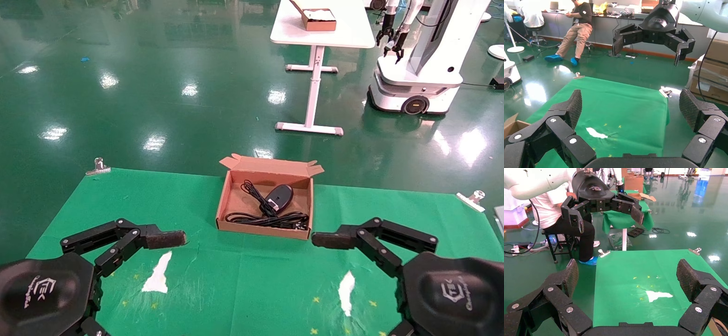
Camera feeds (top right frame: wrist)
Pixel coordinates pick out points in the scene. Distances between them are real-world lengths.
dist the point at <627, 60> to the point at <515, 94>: 1.96m
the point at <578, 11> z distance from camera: 2.77m
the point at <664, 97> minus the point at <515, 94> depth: -1.26m
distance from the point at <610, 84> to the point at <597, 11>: 2.79m
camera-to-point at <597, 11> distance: 3.24m
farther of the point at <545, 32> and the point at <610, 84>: the point at <545, 32>
